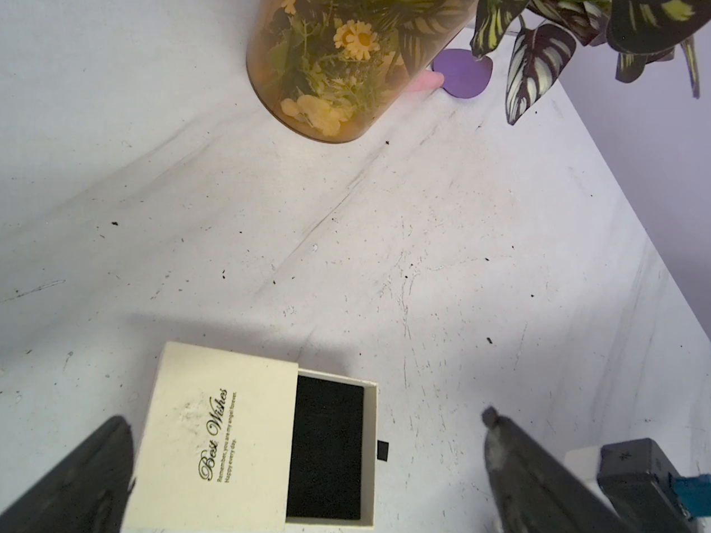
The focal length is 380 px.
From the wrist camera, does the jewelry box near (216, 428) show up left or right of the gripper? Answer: left
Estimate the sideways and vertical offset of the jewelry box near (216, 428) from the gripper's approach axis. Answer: left 2.0 inches / down 3.7 inches
